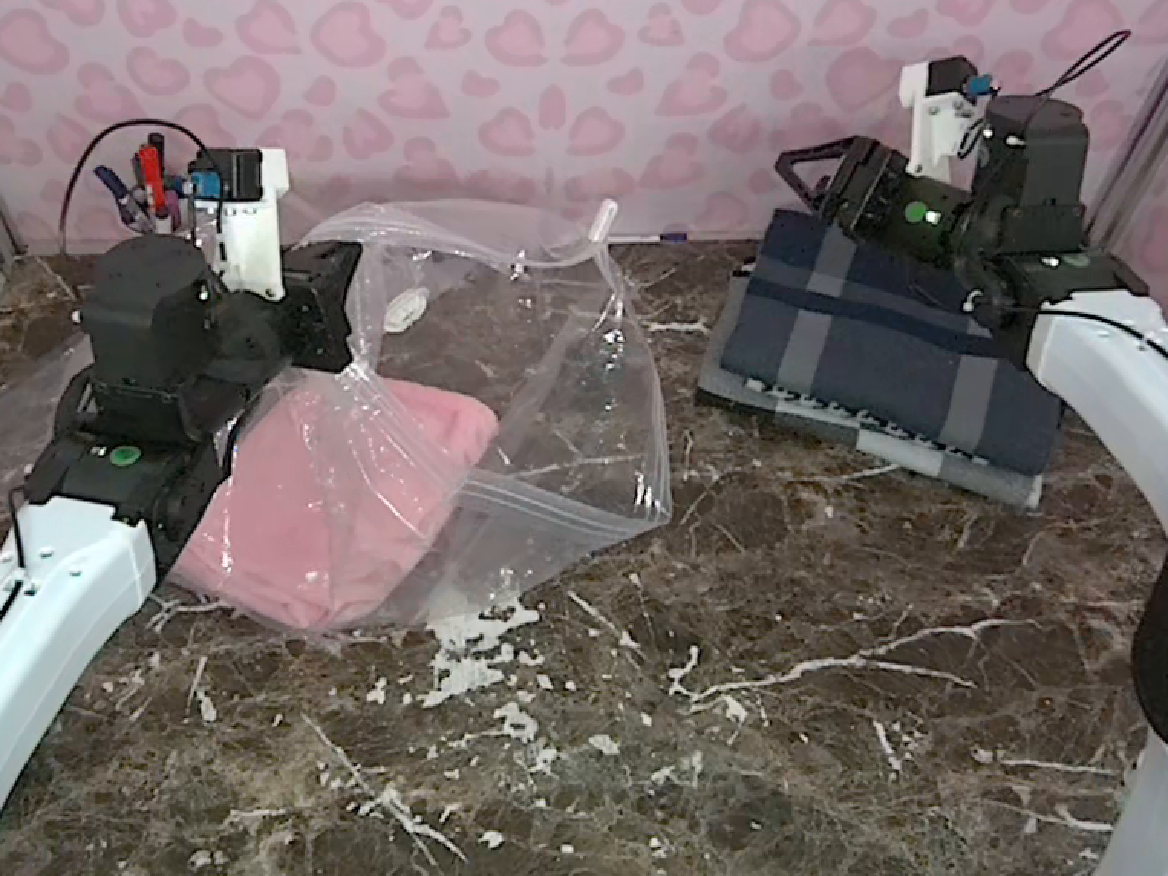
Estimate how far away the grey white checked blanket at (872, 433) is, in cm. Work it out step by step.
Endpoints: (701, 370), (1043, 496)
Physical size ~ 31.5 cm
Size in pixels = sqrt((1043 - 701)**2 + (496 - 370)**2) = 364 px
Focal length ~ 1150 px
Depth = focal length * physical size / size in pixels = 1150 * 31.5 / 364 = 99.5 cm
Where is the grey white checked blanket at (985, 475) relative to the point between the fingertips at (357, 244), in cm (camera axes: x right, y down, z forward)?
53.0, 18.6, 23.4
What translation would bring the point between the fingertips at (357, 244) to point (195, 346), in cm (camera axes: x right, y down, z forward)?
-6.6, 6.9, -17.2
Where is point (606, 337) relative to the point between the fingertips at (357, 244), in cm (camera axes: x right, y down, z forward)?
18.2, 6.4, 11.5
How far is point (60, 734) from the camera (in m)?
0.898
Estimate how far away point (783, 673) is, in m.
0.928
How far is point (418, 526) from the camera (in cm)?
73.6
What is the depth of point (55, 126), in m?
1.155
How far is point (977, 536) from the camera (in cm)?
100.8
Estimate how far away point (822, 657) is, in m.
0.936
